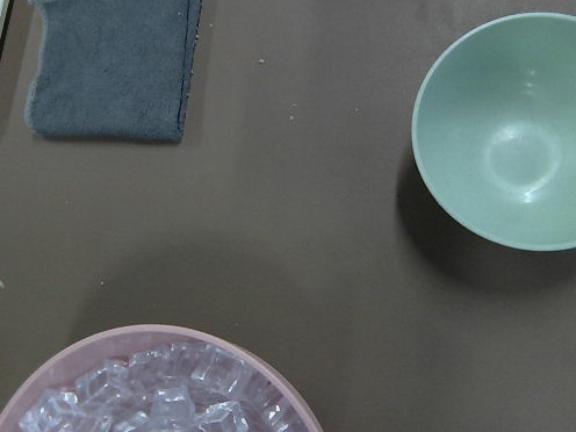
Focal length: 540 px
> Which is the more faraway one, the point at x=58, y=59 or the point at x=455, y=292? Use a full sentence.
Comparing how far the point at x=58, y=59 and the point at x=455, y=292 are from the camera, the farther is the point at x=58, y=59.
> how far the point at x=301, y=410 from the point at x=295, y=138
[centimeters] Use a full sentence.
The estimated distance from the point at x=295, y=138 to the point at x=301, y=410 is 19.0cm.
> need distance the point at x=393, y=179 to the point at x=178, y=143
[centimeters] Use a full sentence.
Measured in 3D, the distance from the point at x=393, y=179 to the point at x=178, y=143 is 15.9cm.
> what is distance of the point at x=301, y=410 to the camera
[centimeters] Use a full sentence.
In this image, the depth of the point at x=301, y=410 is roughly 25.6cm.
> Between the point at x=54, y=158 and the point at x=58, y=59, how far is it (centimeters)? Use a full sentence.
Measured in 3D, the distance from the point at x=58, y=59 to the point at x=54, y=158 is 7.6cm.
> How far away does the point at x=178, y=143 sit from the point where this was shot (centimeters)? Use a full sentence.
Measured from the camera, the point at x=178, y=143 is 39.7cm away.
